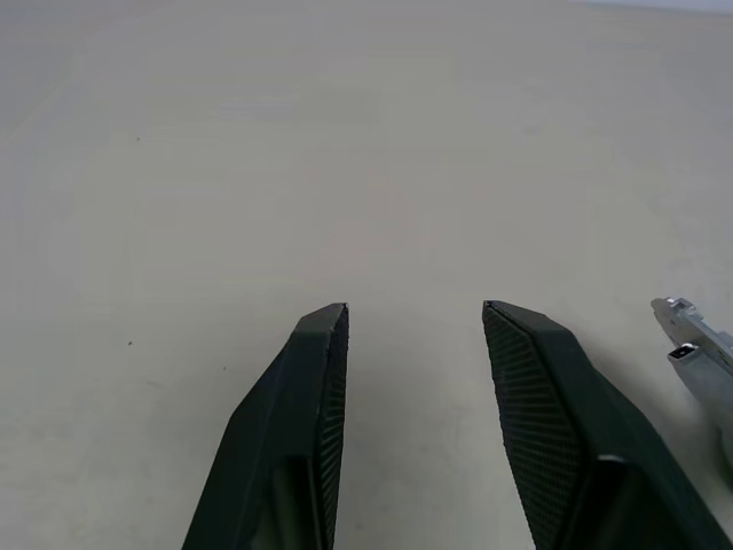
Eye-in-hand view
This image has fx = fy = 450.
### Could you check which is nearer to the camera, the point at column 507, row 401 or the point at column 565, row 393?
The point at column 565, row 393

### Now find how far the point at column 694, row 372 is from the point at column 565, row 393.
98 millimetres

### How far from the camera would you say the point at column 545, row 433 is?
68 millimetres

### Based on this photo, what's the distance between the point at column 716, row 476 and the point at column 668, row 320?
67 millimetres

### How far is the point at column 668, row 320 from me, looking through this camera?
142 millimetres

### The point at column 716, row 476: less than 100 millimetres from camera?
No

